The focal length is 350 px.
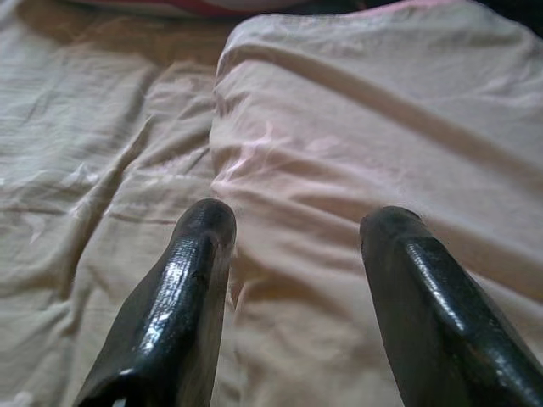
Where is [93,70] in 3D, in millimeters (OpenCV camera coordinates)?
(-277, -207, 513)

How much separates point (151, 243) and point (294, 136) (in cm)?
17.8

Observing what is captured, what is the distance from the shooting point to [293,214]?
0.234 meters

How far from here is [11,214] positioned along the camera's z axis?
0.343 meters

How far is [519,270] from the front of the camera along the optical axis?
197 millimetres

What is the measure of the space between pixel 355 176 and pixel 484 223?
0.089m

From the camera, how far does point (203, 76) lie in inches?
20.59

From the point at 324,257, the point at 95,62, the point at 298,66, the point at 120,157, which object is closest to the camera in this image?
the point at 324,257

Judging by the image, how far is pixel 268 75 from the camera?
36.2 cm

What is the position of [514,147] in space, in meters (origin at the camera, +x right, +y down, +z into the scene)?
(0.193, -0.048, 0.272)

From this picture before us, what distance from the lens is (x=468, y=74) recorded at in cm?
34.5

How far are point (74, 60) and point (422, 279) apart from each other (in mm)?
623

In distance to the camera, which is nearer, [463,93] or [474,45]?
[463,93]

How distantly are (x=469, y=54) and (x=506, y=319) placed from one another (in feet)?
1.290

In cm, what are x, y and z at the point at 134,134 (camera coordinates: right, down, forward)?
(-18.2, -9.2, 43.6)

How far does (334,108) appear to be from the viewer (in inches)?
12.50

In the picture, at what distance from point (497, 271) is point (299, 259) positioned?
0.117 meters

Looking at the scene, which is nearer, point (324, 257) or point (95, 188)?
point (324, 257)

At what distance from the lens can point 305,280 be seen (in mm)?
202

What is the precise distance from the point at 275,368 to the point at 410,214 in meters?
0.132

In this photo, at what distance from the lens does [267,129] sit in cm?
29.9

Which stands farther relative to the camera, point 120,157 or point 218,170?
point 120,157

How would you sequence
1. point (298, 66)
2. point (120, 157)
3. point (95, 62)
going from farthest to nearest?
point (95, 62)
point (120, 157)
point (298, 66)
